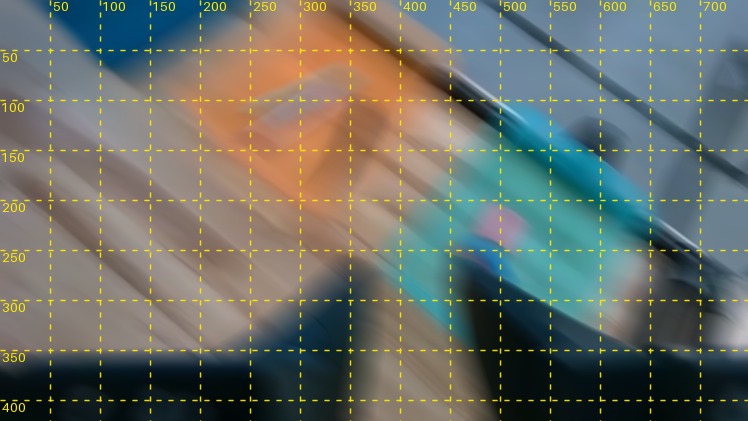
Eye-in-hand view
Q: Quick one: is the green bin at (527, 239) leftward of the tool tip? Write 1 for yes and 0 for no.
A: 0
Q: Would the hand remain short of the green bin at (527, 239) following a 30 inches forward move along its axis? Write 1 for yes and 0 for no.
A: 0
